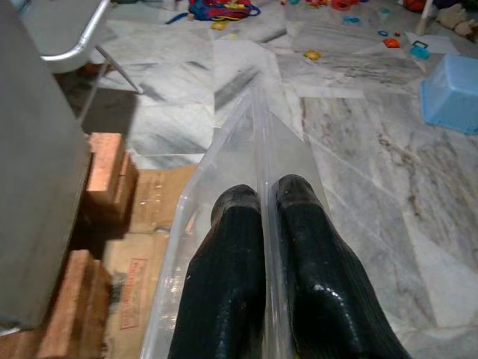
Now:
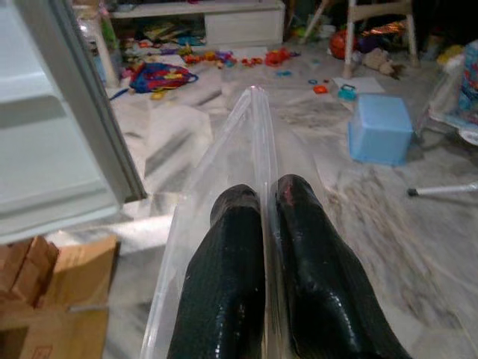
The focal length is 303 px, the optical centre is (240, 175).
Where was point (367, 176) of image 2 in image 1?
[440, 140]
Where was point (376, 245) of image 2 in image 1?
[449, 209]
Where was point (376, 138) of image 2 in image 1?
[459, 103]
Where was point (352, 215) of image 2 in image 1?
[426, 177]
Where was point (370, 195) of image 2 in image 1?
[443, 160]
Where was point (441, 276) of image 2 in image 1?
out of view
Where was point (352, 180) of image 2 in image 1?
[425, 143]
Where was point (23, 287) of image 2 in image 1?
[121, 202]
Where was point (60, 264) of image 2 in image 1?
[141, 186]
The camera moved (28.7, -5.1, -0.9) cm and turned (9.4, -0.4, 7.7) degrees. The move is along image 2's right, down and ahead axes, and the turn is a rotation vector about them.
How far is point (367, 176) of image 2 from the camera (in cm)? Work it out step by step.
Same point in image 1: (440, 140)
Lens distortion: small
Without the rotation = (440, 140) rotated by (-9.4, 0.4, -7.7) degrees = (437, 163)
Parallax in x = 437 − 367 = 70 px
Pixels from centre = 437 − 240 = 197 px
Depth = (focal length × move right − pixels from centre × move ahead) ÷ parallax = (303 × 28.7 − 197 × (-0.9)) ÷ 70 = (8696.1 − (-177.3)) ÷ 70 = 8873.4 ÷ 70 = 126.8 cm
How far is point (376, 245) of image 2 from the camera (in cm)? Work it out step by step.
Same point in image 1: (449, 209)
Lens distortion: small
Without the rotation = (449, 209) rotated by (-9.4, 0.4, -7.7) degrees = (464, 231)
Parallax in x = 464 − 376 = 88 px
Pixels from centre = 464 − 240 = 224 px
Depth = (focal length × move right − pixels from centre × move ahead) ÷ parallax = (303 × 28.7 − 224 × (-0.9)) ÷ 88 = (8696.1 − (-201.6)) ÷ 88 = 8897.7 ÷ 88 = 101.1 cm
